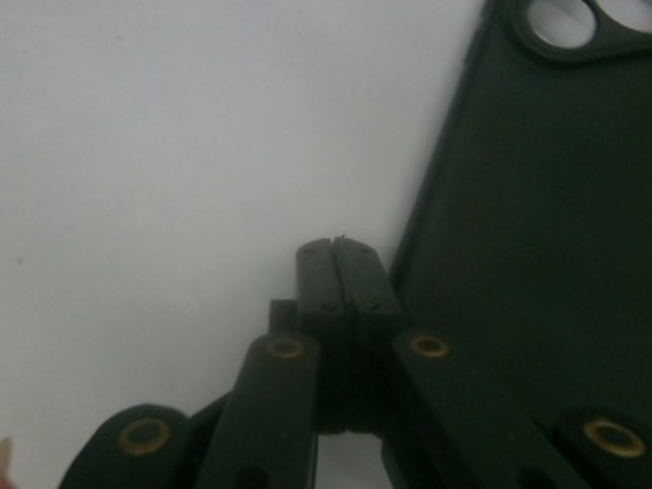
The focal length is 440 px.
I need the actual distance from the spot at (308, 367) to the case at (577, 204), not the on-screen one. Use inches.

I get 2.8 inches.

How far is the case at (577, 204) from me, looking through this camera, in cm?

Roughly 9.9 centimetres from the viewpoint.

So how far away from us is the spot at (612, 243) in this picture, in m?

I'd estimate 0.098 metres.

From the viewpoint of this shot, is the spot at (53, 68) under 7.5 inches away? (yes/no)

Yes

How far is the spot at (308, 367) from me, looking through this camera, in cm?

Maybe 6.5 centimetres.

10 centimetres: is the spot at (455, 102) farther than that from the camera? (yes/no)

Yes

